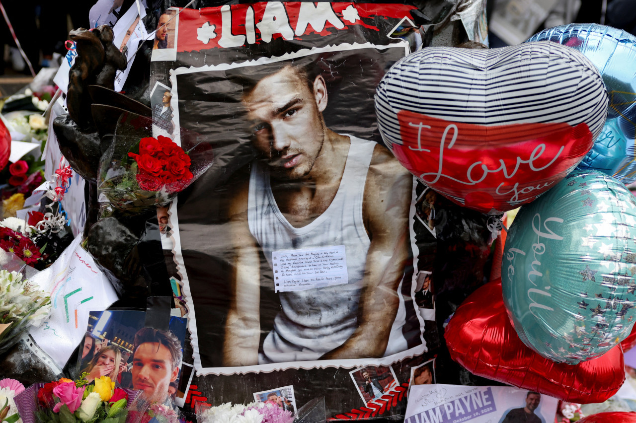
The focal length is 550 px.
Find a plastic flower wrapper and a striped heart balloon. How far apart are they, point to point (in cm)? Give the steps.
Plastic flower wrapper: pixel (147, 168), depth ≈ 108.1 cm
Striped heart balloon: pixel (492, 119), depth ≈ 88.3 cm
Difference across the image ≈ 61.5 cm
Depth difference = 108.1 - 88.3 = 19.8 cm
Total distance = √(difference across the image² + depth difference²) = √(61.5² + 19.8²) = 64.6 cm
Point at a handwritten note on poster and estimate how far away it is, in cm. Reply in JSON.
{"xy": [71, 300], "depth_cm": 121.5}
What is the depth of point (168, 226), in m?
1.182
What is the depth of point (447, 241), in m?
1.242
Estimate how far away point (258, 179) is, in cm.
118.8
